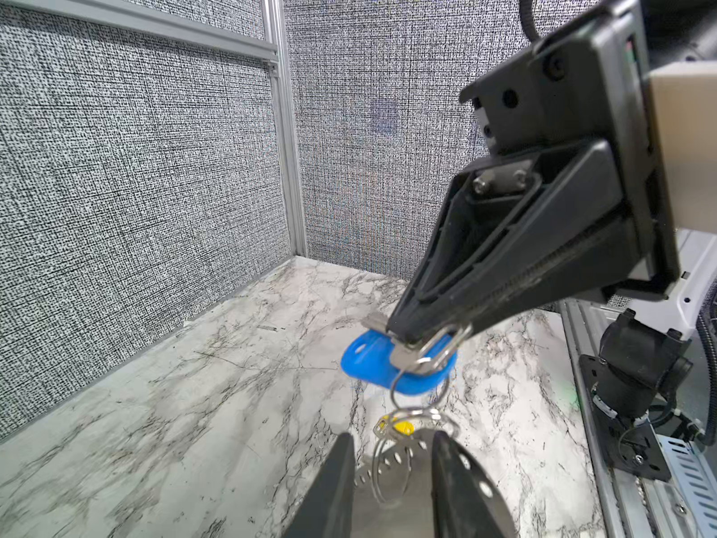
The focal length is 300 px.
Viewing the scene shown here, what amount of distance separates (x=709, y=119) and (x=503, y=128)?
59 mm

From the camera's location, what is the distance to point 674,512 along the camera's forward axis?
29.1cm

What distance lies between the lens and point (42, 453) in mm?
411

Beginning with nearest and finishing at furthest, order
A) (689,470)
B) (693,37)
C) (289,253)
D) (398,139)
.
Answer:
(693,37) → (689,470) → (398,139) → (289,253)

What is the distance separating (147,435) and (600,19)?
55.4cm

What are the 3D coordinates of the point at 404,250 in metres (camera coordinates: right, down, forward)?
(0.131, -0.045, 0.813)

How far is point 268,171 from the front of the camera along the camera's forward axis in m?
0.821

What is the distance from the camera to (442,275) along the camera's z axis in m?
0.111

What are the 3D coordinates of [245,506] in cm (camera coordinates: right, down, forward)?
(-12.2, 24.4, 33.8)

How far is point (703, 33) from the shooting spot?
114 mm

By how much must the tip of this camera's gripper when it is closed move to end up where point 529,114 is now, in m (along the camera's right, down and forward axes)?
(0.053, -0.105, 0.011)

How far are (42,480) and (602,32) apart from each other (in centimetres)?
59.6

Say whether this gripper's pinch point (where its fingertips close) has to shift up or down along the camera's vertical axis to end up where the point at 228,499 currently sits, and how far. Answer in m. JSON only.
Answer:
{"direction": "down", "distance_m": 0.187}

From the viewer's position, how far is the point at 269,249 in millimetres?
862

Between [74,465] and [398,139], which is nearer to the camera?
[74,465]

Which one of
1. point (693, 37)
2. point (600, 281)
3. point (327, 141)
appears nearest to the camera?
point (600, 281)

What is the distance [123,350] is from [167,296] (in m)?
0.110

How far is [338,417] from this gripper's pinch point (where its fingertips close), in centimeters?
36.7

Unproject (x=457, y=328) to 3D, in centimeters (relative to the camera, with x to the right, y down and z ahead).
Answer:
(3.2, 1.8, 9.2)

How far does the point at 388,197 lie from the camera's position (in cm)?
77.6

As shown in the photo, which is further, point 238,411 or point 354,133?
point 354,133

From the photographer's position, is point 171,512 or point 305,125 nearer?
point 171,512

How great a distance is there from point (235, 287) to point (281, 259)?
0.579ft

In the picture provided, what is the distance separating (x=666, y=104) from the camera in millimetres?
82

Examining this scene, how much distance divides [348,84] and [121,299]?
0.614 meters

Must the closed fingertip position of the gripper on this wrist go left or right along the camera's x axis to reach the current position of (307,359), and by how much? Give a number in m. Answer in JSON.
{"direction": "left", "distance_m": 0.095}

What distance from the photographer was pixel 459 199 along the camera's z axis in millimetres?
124
